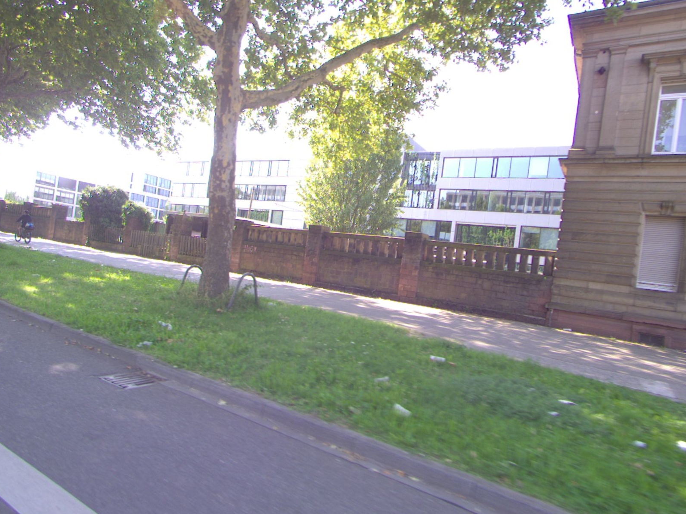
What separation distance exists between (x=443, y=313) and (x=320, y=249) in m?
6.68

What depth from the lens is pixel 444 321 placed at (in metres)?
11.6

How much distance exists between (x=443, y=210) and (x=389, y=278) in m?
36.7

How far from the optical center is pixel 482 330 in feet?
35.1

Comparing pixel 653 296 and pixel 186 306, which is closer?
pixel 186 306

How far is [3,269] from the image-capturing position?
36.8ft

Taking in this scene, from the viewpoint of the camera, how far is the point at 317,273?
60.3ft

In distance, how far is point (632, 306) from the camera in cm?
1213

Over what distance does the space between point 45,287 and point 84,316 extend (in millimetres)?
3671

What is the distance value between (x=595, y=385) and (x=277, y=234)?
15861 millimetres

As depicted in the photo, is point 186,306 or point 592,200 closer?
point 186,306

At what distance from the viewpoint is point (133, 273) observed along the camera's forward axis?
49.2 feet

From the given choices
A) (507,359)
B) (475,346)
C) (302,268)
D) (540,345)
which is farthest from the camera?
(302,268)

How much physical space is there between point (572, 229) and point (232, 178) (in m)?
10.4

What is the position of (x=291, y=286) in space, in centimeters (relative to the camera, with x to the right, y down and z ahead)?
(-206, 115, 1704)

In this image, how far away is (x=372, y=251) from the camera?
678 inches

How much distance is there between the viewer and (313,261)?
18446 millimetres

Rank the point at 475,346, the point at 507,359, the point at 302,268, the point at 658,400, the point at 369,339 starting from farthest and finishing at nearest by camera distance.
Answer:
the point at 302,268 > the point at 475,346 > the point at 369,339 > the point at 507,359 > the point at 658,400

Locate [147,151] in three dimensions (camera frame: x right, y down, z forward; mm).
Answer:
(-10251, -5324, 22840)

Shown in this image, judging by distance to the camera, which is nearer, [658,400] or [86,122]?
[658,400]

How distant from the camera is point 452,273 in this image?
15.2 m

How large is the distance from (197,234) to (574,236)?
19500 millimetres

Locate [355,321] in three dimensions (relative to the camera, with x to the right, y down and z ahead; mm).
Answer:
(276, 1364, 9264)
